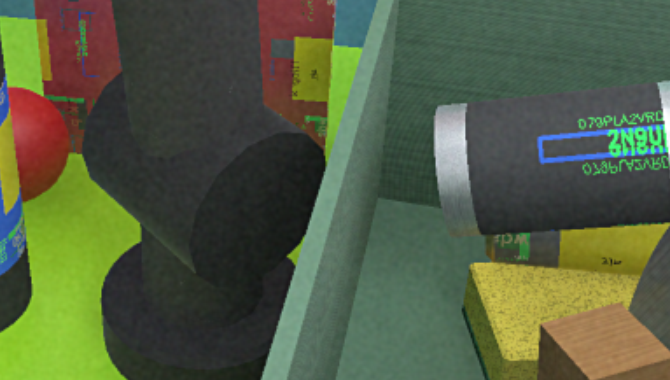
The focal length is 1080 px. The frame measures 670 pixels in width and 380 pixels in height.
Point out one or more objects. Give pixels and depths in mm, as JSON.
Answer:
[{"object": "cube", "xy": [604, 375], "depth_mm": 401}]

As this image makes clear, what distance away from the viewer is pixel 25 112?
2.142ft

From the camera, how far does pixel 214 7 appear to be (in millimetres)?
446

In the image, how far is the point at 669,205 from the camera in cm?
52.0

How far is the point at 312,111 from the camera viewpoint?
70.5 centimetres

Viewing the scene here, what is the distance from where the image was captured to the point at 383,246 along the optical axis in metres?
0.68
